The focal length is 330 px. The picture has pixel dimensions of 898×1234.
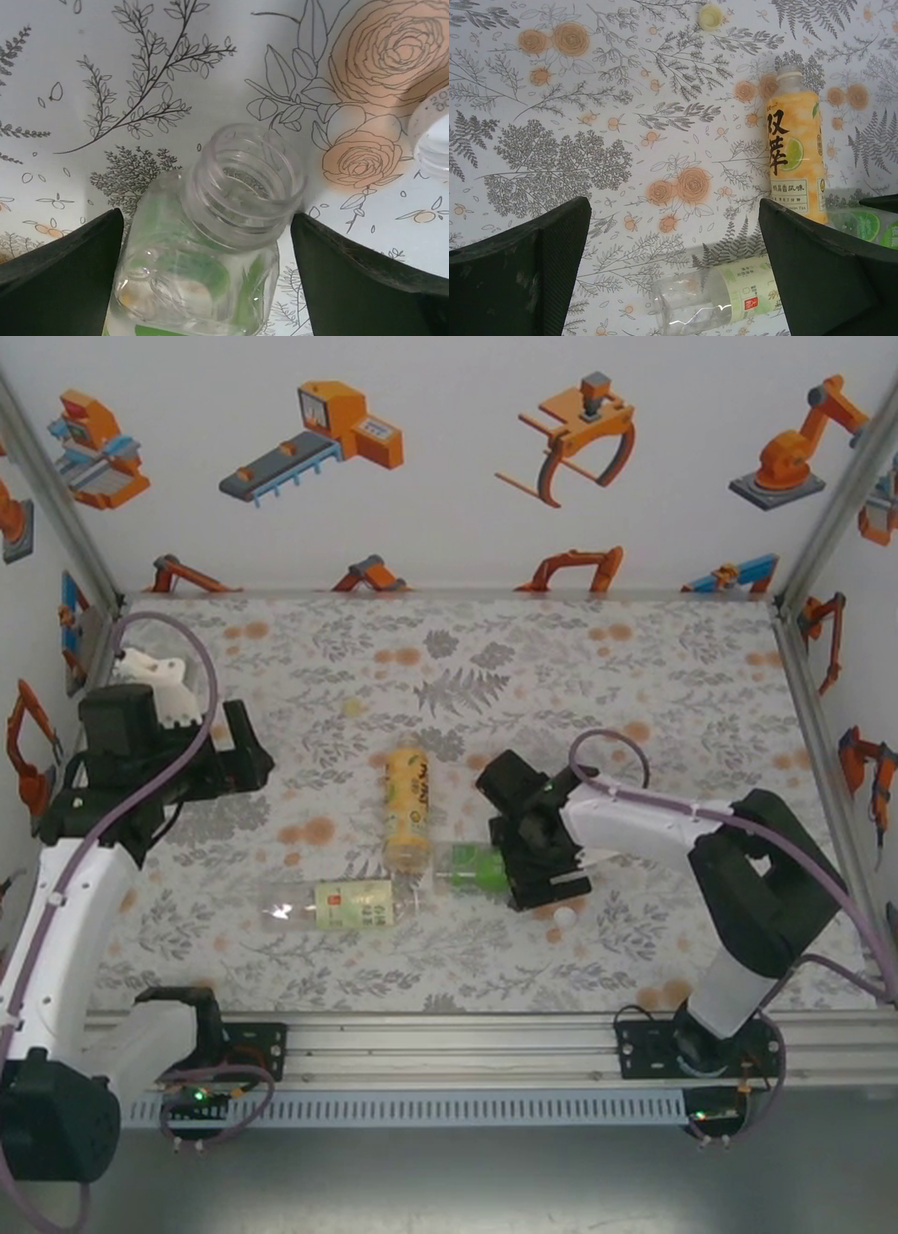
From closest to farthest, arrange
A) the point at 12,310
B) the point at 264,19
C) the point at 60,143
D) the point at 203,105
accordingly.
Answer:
1. the point at 12,310
2. the point at 264,19
3. the point at 203,105
4. the point at 60,143

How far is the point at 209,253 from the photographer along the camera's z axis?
0.117 m

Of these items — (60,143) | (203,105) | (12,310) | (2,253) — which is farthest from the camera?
(2,253)

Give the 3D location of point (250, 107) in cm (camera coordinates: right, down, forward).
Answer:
(0.8, -2.0, 11.0)

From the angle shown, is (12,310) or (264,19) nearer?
(12,310)

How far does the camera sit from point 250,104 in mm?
109

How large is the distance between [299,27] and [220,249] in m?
0.076

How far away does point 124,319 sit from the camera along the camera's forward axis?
12.0 cm

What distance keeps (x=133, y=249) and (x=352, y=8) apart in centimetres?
10.1

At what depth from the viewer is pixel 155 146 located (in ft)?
0.417

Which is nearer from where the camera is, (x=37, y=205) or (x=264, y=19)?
(x=264, y=19)

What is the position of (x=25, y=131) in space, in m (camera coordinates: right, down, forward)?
(-0.080, -0.014, 0.129)

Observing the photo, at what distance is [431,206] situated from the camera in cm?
13.4

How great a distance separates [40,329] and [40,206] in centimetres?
10.9

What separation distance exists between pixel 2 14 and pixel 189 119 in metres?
0.064

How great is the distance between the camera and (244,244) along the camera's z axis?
122 millimetres

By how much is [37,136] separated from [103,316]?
7.5 centimetres

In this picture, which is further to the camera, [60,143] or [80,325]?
[60,143]

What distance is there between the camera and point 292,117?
111 millimetres

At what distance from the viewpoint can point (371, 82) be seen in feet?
0.323

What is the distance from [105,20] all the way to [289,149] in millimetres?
72

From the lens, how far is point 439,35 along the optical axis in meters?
0.087

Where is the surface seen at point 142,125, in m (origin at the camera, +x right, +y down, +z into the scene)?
(-0.030, -0.016, 0.120)
